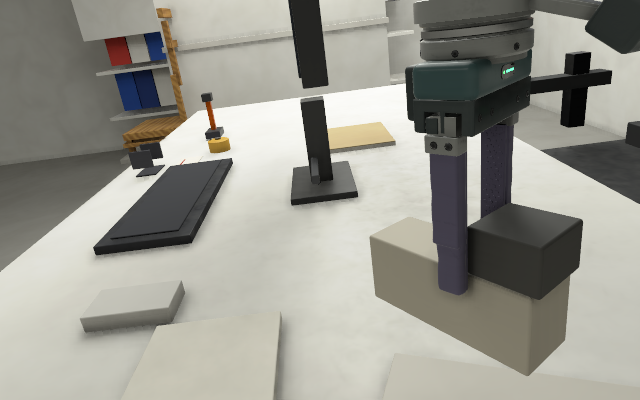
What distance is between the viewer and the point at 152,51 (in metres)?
4.381

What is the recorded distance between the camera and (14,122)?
5.187m

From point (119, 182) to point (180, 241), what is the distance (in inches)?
21.52

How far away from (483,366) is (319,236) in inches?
15.24

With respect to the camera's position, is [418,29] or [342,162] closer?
[342,162]

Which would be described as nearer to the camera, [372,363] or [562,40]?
[372,363]

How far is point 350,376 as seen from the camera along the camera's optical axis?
463mm

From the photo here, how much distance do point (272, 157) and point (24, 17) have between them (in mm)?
4988

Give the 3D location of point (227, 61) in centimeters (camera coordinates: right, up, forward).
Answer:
(-69.3, 103.8, 332.4)

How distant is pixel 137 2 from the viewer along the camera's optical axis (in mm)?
4098

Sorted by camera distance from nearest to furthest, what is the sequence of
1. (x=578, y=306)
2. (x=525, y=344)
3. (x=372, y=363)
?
(x=525, y=344), (x=372, y=363), (x=578, y=306)

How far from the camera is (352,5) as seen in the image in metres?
3.208

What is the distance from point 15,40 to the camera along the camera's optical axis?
4860 mm

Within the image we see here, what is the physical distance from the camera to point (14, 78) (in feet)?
16.423

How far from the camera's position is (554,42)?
4.247 metres

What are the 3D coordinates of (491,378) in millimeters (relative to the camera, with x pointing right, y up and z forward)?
(163, -170, 422)

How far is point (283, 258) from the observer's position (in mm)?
717

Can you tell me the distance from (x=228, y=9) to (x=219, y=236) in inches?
110.62

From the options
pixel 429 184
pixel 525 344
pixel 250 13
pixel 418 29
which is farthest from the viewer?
pixel 418 29

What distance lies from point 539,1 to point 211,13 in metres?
3.345

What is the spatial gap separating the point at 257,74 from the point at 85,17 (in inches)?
79.43

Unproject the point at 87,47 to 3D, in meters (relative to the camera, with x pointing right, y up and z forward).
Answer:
(-2.574, 1.688, 4.909)

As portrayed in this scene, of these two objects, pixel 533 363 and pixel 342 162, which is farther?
pixel 342 162
